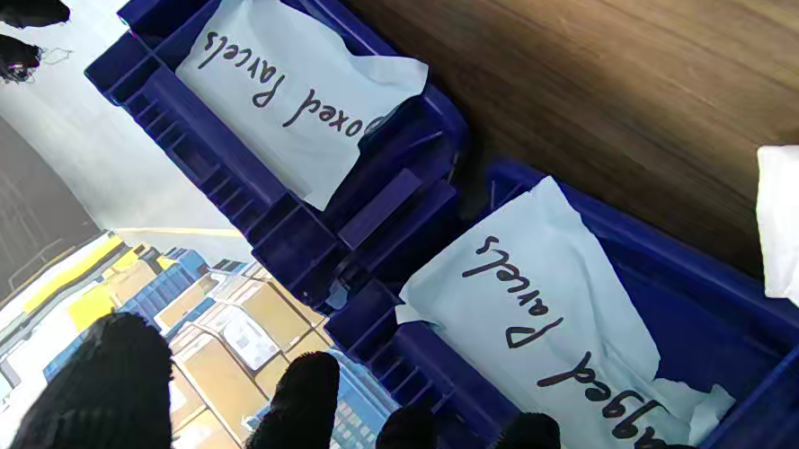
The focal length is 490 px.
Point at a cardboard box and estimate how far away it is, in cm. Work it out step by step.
Position in the image: (228, 390)
Opposite edges: (205, 400), (244, 371)
Apparent size = sqrt((244 - 205)^2 + (400 - 371)^2) = 49 px
Physical size: about 5.3 cm
Depth = focal length * physical size / apparent size = 490 * 5.3 / 49 = 53.0 cm
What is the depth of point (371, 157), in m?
0.273
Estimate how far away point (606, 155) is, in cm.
21.9
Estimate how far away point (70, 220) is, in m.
0.694
